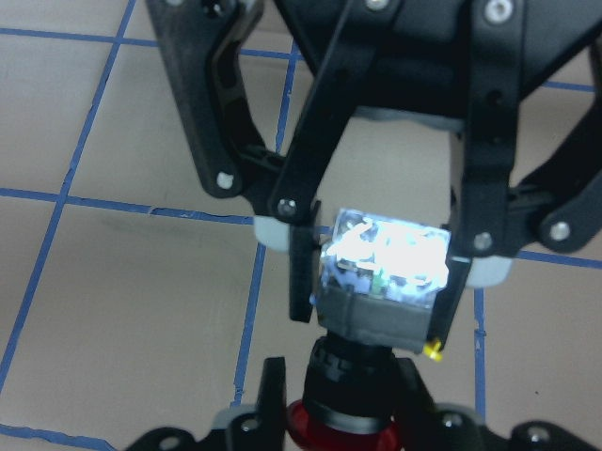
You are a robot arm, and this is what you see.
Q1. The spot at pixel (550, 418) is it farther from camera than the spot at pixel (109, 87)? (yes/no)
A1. No

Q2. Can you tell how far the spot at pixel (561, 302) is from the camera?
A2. 0.463 m

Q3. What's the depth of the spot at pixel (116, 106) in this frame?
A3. 0.548 m

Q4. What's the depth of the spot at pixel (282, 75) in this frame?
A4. 0.565 m

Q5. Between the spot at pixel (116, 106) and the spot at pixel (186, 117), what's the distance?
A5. 0.492 m

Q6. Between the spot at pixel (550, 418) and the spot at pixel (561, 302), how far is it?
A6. 0.119 m

